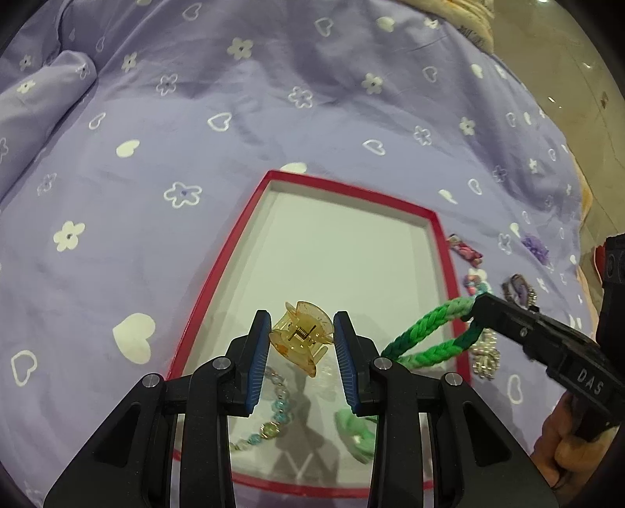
Of the surface at x=102, y=238 and the surface at x=320, y=334, the one farther from the camera is the surface at x=102, y=238.
Of the surface at x=269, y=278 and the surface at x=279, y=367, the one farther from the camera is the surface at x=269, y=278.
Of the surface at x=224, y=323 and the surface at x=138, y=114, the one farther from the camera is the surface at x=138, y=114.
The camera sees the surface at x=288, y=193 at a depth of 0.28 meters.
The distance separating the surface at x=138, y=114 and the surface at x=288, y=193 is roughly 0.29 meters.
